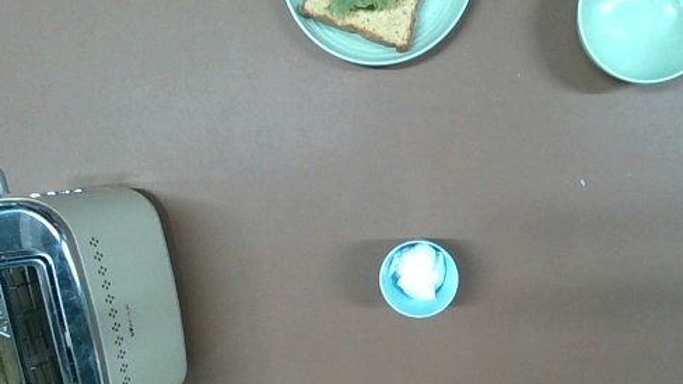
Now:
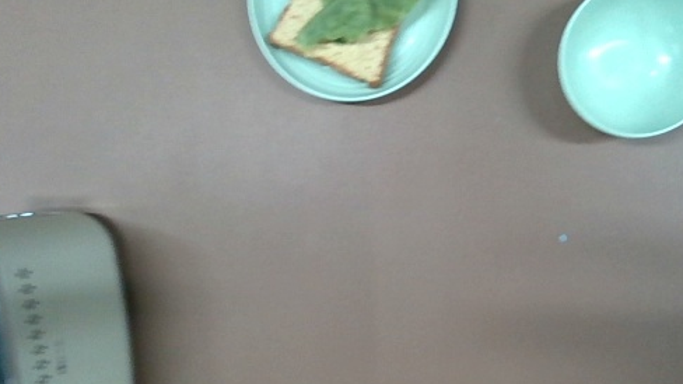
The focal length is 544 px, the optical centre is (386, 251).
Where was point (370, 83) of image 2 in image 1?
[398, 47]
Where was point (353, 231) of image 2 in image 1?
[388, 189]
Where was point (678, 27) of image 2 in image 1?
out of view
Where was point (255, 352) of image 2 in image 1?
[300, 310]
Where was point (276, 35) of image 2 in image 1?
[307, 5]
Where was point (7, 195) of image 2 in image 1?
[48, 176]
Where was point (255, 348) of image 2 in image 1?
[300, 306]
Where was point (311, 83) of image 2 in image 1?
[342, 50]
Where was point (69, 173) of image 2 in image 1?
[108, 151]
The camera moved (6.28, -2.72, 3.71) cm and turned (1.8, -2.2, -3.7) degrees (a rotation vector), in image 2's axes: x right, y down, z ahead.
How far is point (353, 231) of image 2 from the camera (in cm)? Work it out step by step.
Match in image 1: (388, 189)
Lens distortion: small
Without the rotation = (388, 189) rotated by (-1.8, 2.2, 3.7) degrees = (412, 207)
Shift in x = 412 - 353 = 59 px
Pixels from centre = 412 - 386 = 26 px
Depth = (focal length · move right - pixels from centre · move ahead) / shift = (544 · 6.28 - 26 · 3.71) / 59 = (3416.32 - 96.46) / 59 = 3319.86 / 59 = 56.3 cm
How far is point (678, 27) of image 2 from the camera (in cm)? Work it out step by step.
Match in image 1: out of view, so can't triangulate
Estimated depth ≈ 48.1 cm
